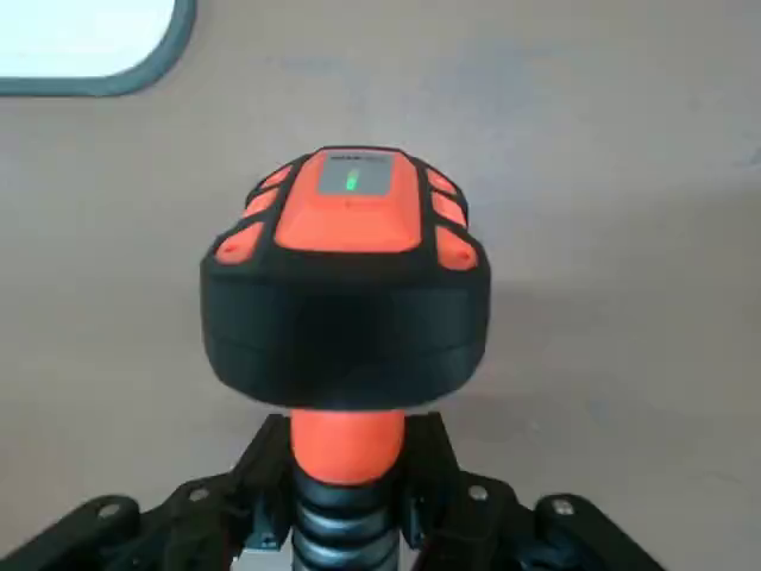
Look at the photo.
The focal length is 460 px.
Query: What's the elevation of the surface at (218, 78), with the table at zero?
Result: 0 inches
